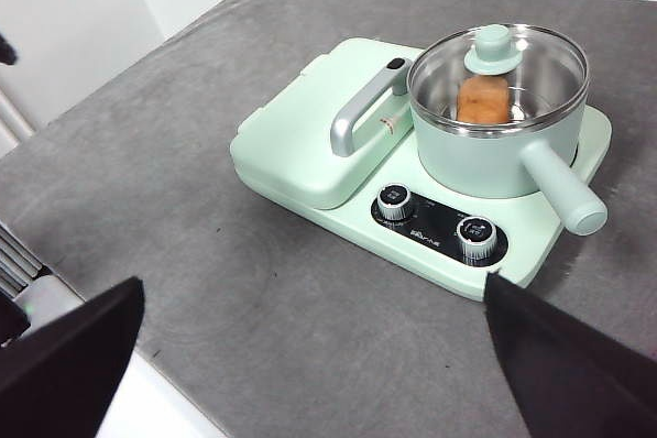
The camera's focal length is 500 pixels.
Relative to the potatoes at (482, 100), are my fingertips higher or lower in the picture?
Lower.
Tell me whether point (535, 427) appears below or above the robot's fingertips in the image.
Below.
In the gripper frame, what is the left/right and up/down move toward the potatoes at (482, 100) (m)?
0.152 m to the right; 0.030 m down.
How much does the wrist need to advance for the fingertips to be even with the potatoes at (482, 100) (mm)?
336 mm.
